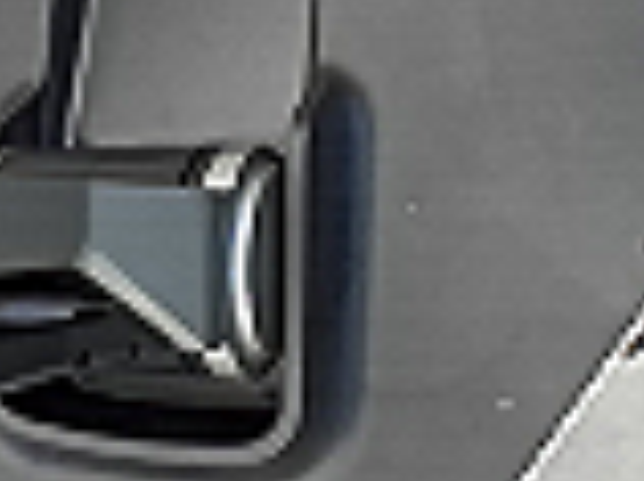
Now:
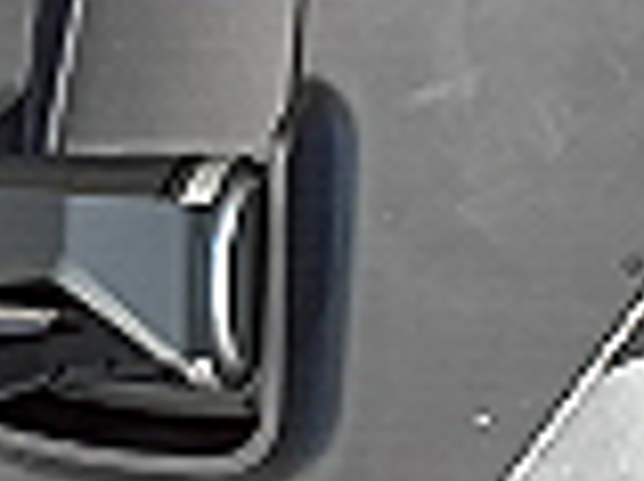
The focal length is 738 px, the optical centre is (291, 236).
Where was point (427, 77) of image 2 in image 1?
[444, 62]
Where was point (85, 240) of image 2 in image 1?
[107, 226]
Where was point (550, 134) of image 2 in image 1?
[569, 116]
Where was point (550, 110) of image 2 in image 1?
[569, 92]
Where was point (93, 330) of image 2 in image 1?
[115, 315]
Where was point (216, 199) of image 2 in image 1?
[232, 191]
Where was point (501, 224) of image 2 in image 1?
[521, 207]
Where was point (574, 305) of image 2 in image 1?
[597, 288]
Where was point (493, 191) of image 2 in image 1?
[512, 175]
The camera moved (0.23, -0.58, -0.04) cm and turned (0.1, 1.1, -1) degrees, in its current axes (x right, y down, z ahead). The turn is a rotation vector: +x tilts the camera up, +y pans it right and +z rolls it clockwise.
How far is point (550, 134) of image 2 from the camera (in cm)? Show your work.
Same point in image 1: (569, 116)
Lens distortion: small
Without the rotation = (569, 116) rotated by (-0.1, -1.1, 1) degrees = (555, 123)
Parallax in y = 123 - 134 = -11 px
Pixels from centre = 123 - 236 = -113 px
Depth = (focal length * move down - pixels from centre * move ahead) / parallax = (738 * (-0.58) - (-113) * (-0.04)) / (-11) = (-428.04 - 4.52) / (-11) = -432.56 / (-11) = 39.3 cm
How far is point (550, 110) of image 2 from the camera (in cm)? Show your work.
Same point in image 1: (569, 92)
Lens distortion: small
Without the rotation = (569, 92) rotated by (-0.1, -1.1, 1) degrees = (555, 99)
Parallax in y = 99 - 110 = -11 px
Pixels from centre = 99 - 236 = -137 px
Depth = (focal length * move down - pixels from centre * move ahead) / parallax = (738 * (-0.58) - (-137) * (-0.04)) / (-11) = (-428.04 - 5.48) / (-11) = -433.52 / (-11) = 39.4 cm
